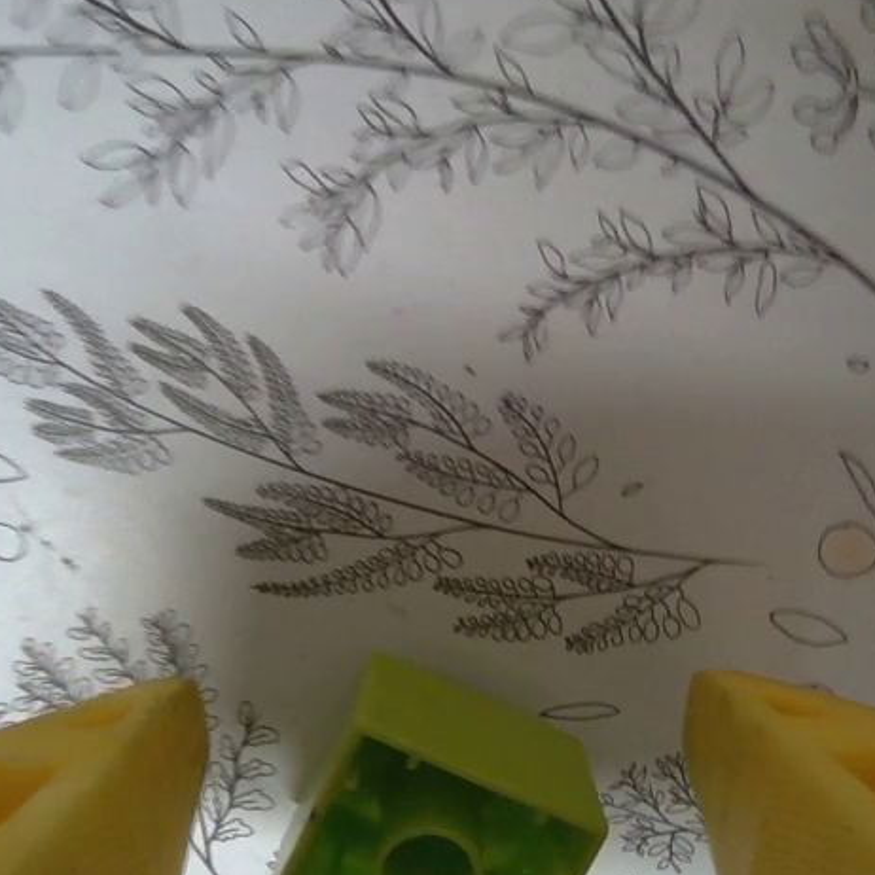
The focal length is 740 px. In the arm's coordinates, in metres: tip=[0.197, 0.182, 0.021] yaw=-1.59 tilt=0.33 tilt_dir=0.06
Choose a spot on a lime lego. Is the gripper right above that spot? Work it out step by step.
Lime lego: pixel (442, 807)
Spot straight below the gripper: (446, 709)
Gap right in the picture ≈ -0.001 m
Gap up in the picture ≈ -0.009 m
Picture right, in the arm's axes = (cos(yaw), sin(yaw)) = (cos(-1.59), sin(-1.59)) = (-0.019, -1.000)
Picture up, in the arm's axes = (-sin(yaw), cos(yaw)) = (1.000, -0.019)
Move = gap right × picture right + gap up × picture up = -0.001 × (-0.019, -1.000) + (-0.009) × (1.000, -0.019) = (-0.009, 0.001) m
Target = tip + move = (0.197, 0.182) + (-0.009, 0.001) = (0.188, 0.183) m
Distance to move = √((-0.009)² + 0.001²) = 0.009 m
Lined up (within 0.02 m)? 0.009 < 0.02, so yes
